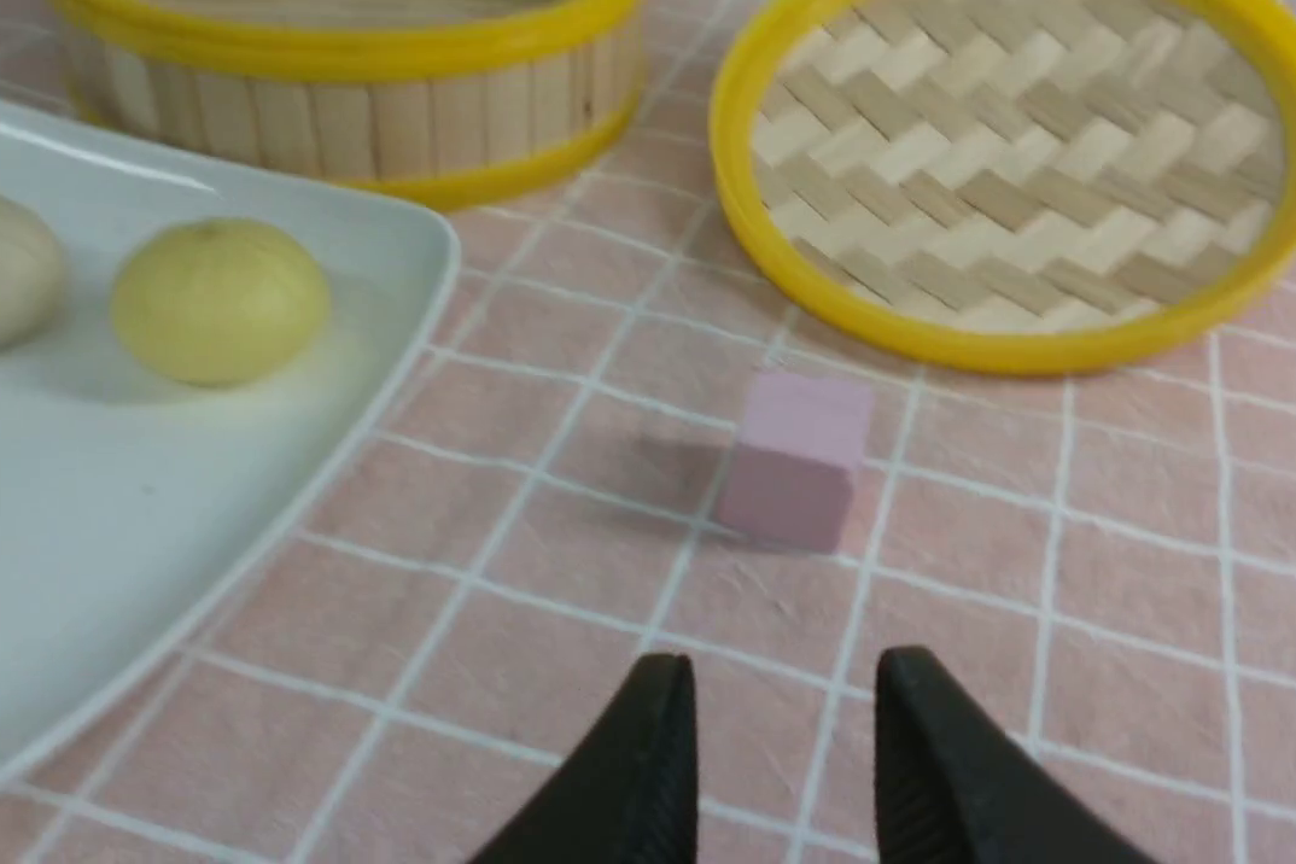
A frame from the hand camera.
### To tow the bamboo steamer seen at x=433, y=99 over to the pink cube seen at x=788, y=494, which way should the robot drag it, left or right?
right

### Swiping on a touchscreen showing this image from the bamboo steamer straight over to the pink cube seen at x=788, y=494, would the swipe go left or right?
right

